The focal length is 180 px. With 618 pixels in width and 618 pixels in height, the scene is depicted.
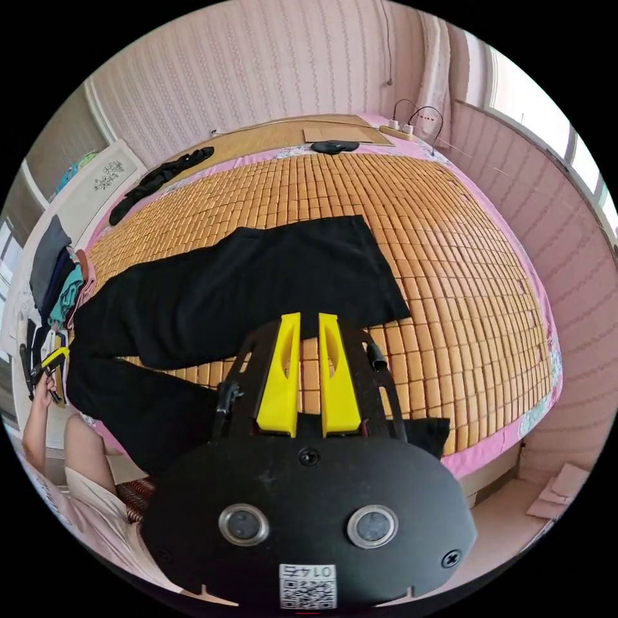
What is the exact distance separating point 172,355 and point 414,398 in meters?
0.352

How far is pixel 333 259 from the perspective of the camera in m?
0.272

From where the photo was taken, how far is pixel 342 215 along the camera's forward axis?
1.025ft

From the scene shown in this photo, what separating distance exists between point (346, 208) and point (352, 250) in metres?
0.118

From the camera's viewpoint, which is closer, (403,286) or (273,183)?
(403,286)

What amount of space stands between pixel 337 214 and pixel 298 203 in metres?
0.096

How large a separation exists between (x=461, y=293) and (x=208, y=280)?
1.406 ft

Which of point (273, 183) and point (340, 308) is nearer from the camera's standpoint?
point (340, 308)

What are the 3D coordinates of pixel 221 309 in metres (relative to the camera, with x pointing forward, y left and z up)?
(0.258, 0.130, 0.008)

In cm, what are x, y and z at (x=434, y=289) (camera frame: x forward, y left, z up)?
(23.7, -19.7, 4.0)

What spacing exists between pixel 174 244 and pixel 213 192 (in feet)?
0.710

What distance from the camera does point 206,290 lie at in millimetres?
277

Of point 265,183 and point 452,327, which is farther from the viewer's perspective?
point 265,183

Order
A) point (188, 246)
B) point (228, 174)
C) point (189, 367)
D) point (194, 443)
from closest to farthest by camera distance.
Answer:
point (194, 443) < point (189, 367) < point (188, 246) < point (228, 174)

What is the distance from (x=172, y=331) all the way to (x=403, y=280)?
379 millimetres

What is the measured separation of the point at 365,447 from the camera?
0.045 metres

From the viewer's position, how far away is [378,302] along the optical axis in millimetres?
238

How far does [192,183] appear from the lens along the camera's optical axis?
499 mm

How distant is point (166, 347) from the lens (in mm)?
244

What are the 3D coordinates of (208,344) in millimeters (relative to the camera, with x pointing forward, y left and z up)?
(239, 141, -42)

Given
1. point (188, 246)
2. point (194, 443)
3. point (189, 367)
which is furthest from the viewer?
point (188, 246)

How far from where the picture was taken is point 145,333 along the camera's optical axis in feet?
0.853

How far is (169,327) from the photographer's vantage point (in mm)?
257
